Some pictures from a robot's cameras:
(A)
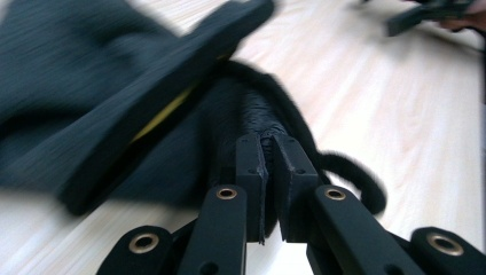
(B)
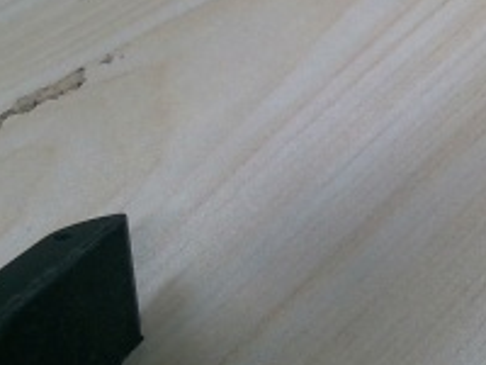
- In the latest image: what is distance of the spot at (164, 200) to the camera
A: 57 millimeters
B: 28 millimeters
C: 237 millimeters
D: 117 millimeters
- D
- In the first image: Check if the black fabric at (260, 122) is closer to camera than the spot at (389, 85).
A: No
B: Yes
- B
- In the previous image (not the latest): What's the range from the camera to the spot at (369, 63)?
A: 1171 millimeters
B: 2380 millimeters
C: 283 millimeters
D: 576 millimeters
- C
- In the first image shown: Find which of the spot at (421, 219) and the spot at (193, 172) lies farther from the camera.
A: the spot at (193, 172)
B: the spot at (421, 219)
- B
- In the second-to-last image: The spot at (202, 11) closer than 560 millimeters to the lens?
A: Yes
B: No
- A
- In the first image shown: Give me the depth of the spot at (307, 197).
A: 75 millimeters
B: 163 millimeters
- A
